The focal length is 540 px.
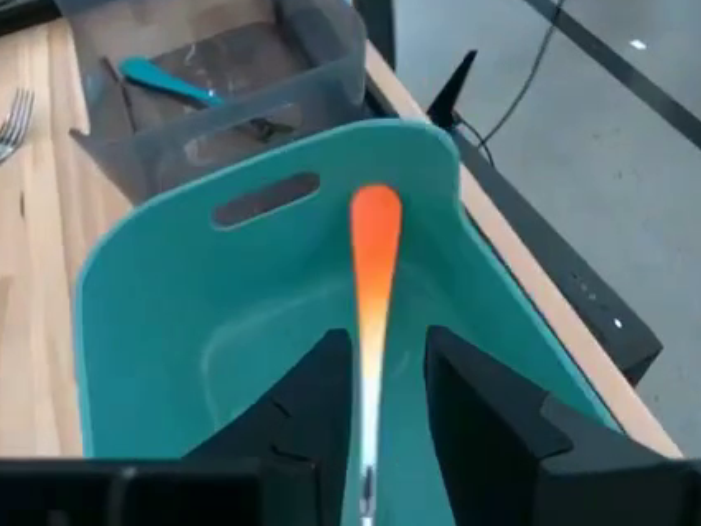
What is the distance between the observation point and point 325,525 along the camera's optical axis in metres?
0.066

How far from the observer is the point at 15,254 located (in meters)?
0.297

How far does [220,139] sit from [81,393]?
0.143 metres

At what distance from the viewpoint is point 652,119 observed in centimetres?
141.1

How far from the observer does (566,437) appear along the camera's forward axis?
64 mm

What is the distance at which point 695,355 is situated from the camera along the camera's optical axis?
3.484 ft

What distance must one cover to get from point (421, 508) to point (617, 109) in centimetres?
151.8

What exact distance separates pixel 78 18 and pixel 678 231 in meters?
1.281

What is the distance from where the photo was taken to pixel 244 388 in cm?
23.5

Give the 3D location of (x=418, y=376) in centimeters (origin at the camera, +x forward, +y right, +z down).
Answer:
(22.8, 2.9, 4.8)

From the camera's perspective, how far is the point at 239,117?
228 mm

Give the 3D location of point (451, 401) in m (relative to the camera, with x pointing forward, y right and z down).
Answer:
(0.091, 0.017, 0.023)

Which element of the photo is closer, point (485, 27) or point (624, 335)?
point (624, 335)

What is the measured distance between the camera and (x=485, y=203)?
0.894 ft

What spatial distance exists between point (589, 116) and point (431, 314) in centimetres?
141.5

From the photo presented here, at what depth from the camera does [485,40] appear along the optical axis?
1674 mm

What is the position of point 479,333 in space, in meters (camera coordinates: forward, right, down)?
(0.223, 0.053, 0.029)

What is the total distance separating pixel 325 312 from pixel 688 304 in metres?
1.131

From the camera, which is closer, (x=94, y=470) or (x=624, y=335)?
(x=94, y=470)

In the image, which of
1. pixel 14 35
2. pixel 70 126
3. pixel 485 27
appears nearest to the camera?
pixel 70 126

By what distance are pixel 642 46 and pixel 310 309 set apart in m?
1.722

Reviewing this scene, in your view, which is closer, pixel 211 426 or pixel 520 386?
pixel 520 386

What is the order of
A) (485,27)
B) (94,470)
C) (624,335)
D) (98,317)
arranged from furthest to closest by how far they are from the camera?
(485,27)
(624,335)
(98,317)
(94,470)
